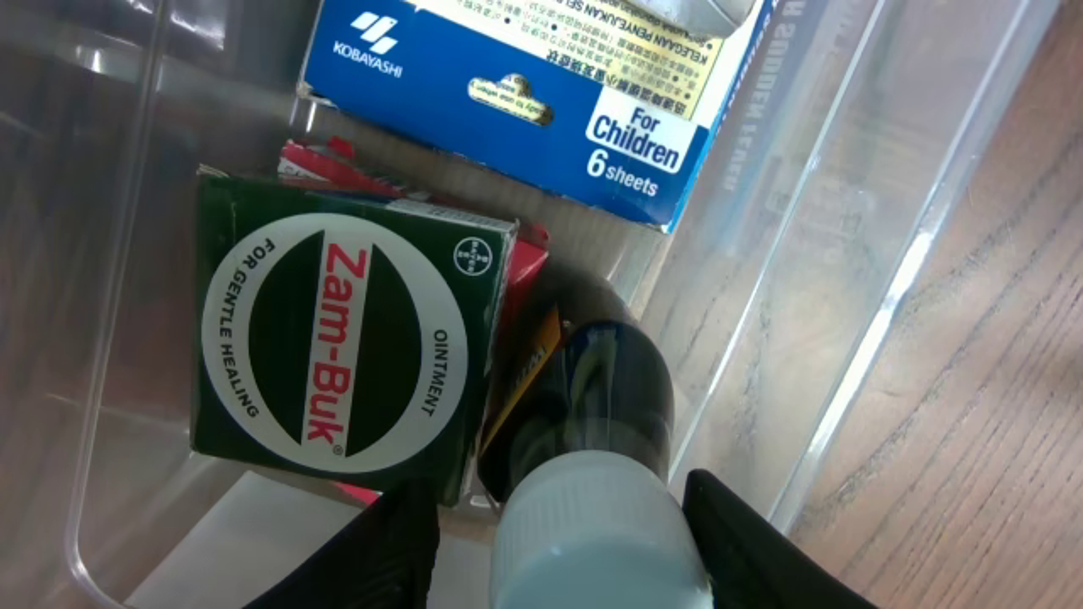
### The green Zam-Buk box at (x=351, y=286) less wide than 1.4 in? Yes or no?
no

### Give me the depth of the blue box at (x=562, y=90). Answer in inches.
about 5.3 in

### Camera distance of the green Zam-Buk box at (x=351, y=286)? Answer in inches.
about 4.3 in

